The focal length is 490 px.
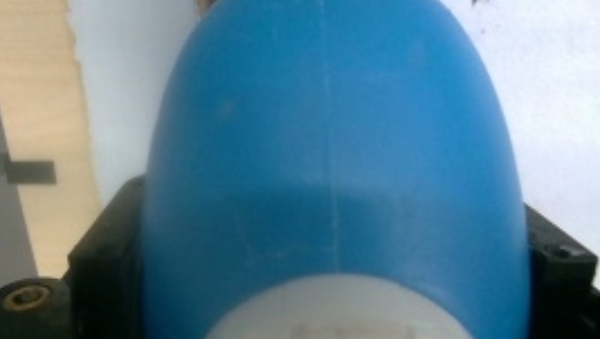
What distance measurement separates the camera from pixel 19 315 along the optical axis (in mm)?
64

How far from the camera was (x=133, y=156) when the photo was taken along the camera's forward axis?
1.320ft

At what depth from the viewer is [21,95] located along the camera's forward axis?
39.9 centimetres

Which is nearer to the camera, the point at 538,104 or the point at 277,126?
the point at 277,126

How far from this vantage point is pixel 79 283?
7.3cm

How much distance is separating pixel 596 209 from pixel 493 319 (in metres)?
0.407

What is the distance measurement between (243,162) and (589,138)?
406 mm

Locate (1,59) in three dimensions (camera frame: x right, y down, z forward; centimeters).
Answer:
(-25.0, -9.2, 39.2)

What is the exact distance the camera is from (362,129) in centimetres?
7.1

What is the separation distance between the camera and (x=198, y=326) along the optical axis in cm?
6.8

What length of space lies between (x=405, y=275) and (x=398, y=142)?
1.9 cm

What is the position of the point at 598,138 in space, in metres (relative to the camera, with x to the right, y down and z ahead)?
(0.233, -0.024, 0.402)

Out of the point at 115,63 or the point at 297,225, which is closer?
the point at 297,225

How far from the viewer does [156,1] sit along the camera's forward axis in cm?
37.2

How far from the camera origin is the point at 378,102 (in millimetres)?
73

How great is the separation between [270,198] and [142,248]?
0.082 ft

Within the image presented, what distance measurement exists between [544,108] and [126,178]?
342mm

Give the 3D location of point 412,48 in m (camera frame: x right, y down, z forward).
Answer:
(0.017, -0.019, 0.078)

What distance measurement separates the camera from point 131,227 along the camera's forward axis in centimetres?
8.1

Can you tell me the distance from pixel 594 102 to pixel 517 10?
95mm

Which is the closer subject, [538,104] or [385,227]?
[385,227]
